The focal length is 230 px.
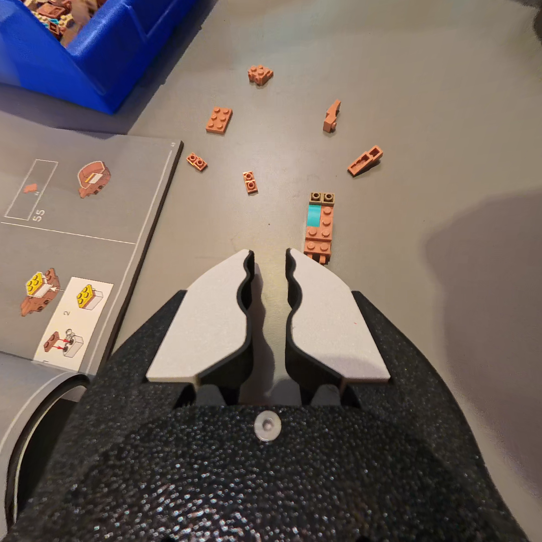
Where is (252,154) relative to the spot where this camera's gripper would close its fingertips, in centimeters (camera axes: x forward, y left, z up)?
(3.8, 1.4, 8.2)

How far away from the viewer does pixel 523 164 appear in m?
0.160

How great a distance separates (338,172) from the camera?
0.171m

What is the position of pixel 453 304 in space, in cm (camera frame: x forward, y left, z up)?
(13.9, -11.1, -2.0)

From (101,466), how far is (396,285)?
15.4 cm

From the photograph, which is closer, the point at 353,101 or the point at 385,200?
the point at 385,200

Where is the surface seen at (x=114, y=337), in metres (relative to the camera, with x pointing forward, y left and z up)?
(0.148, 0.102, -0.043)

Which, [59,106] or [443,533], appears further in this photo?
[59,106]

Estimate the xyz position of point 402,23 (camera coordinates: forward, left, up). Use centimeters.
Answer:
(20.8, -12.1, 22.7)

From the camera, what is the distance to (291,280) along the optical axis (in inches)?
3.95

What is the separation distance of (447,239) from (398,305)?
2.25 inches

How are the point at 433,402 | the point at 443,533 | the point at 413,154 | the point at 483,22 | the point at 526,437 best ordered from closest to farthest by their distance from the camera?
the point at 443,533, the point at 433,402, the point at 526,437, the point at 413,154, the point at 483,22

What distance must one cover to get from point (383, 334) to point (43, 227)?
238 mm

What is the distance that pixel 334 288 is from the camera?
9.6 cm

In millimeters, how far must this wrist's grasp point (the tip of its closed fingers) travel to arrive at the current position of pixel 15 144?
255

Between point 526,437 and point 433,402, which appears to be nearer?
point 433,402

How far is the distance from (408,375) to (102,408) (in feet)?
0.261

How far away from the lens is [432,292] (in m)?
0.141

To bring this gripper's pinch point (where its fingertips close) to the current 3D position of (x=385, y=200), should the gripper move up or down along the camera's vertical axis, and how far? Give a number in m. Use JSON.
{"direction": "up", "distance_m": 0.039}

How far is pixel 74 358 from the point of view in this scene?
5.57 inches

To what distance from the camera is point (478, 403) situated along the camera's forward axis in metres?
0.123

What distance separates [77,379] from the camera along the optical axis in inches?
4.95

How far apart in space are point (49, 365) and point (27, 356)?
0.058ft

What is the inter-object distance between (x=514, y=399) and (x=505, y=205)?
0.394 feet

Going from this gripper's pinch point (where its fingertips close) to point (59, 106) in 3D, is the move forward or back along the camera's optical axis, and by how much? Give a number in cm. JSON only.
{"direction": "forward", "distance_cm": 6.8}

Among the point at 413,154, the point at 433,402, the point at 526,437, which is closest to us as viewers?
the point at 433,402

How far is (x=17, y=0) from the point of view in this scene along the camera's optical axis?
0.124 meters
